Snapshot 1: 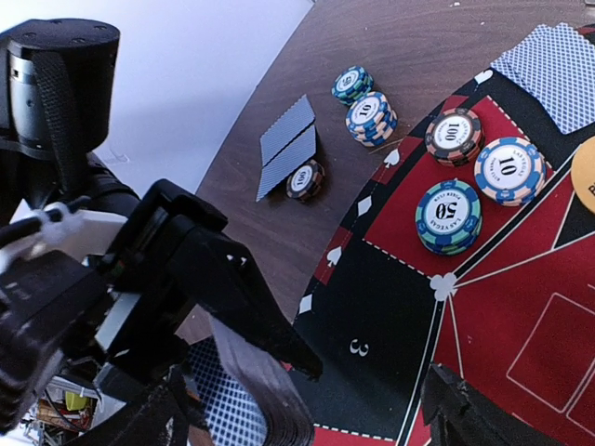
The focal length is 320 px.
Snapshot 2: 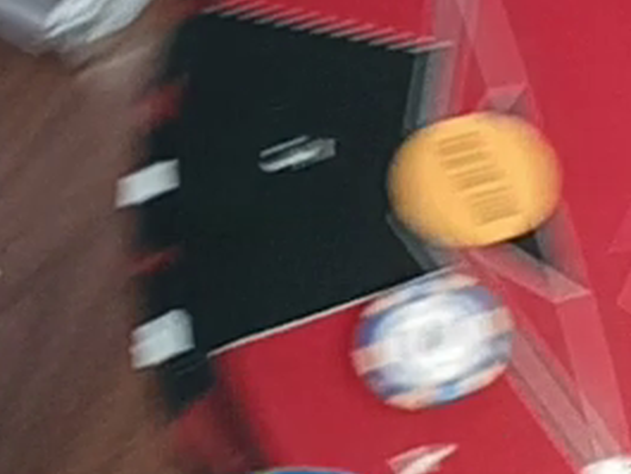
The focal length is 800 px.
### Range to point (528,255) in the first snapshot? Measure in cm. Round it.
About 13 centimeters.

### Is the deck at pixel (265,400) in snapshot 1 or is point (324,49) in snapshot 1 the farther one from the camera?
Point (324,49) in snapshot 1 is deeper.

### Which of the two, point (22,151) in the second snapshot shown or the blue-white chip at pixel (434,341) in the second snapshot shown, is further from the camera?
Point (22,151) in the second snapshot shown is deeper.

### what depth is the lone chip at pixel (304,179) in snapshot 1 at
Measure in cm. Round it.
Approximately 28 centimeters.

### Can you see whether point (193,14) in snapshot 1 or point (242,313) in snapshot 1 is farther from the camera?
Point (193,14) in snapshot 1 is more distant.

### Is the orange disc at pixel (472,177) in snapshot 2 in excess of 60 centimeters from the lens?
no

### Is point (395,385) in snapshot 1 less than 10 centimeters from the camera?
no

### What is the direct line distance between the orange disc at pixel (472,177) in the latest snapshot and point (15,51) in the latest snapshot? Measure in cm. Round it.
Roughly 19 centimeters in a straight line.

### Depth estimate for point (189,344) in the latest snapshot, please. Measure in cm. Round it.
About 26 centimeters from the camera.

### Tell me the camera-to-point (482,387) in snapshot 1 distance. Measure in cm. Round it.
Depth: 12 centimeters.

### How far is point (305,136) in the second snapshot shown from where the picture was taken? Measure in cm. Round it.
29 centimeters, roughly.

